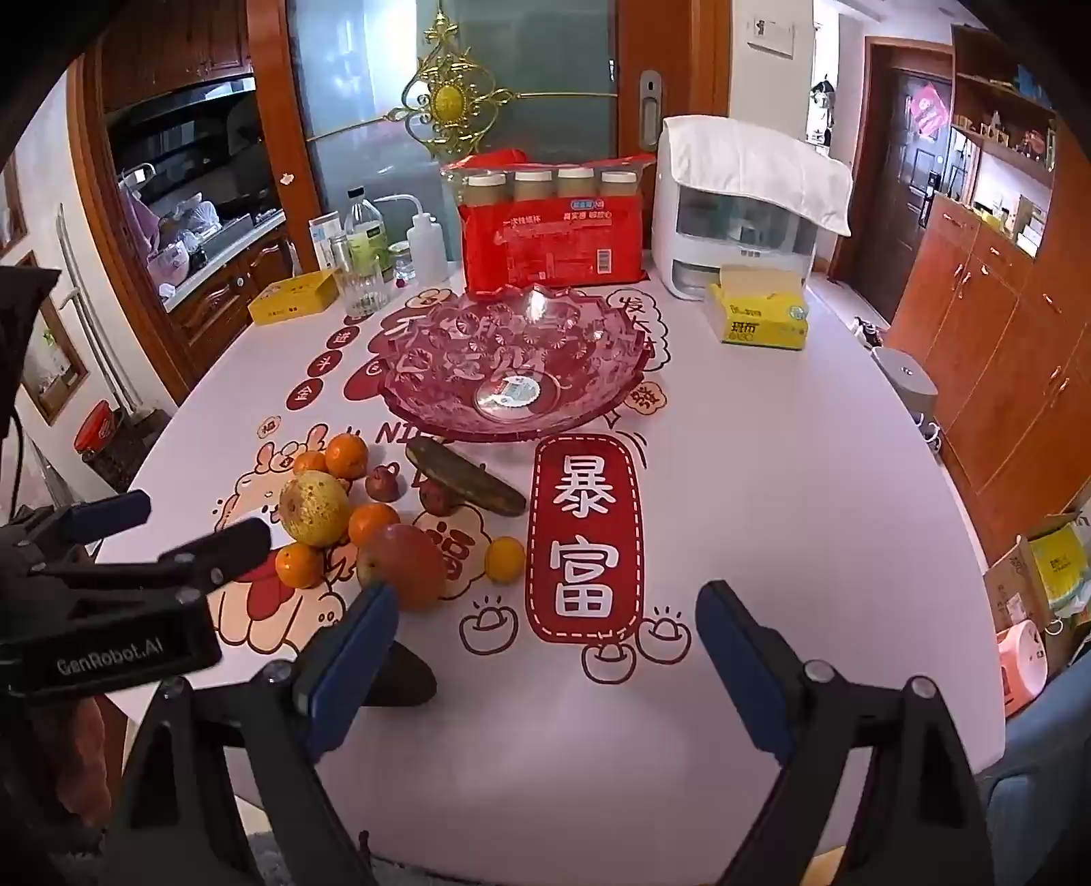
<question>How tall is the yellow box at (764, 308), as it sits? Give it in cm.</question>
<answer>about 8 cm</answer>
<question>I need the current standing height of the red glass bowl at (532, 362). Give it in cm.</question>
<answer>about 6 cm</answer>
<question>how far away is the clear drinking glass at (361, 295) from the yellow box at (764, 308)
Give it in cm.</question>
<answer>about 61 cm</answer>
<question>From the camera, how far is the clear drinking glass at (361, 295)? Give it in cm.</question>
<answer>about 59 cm</answer>
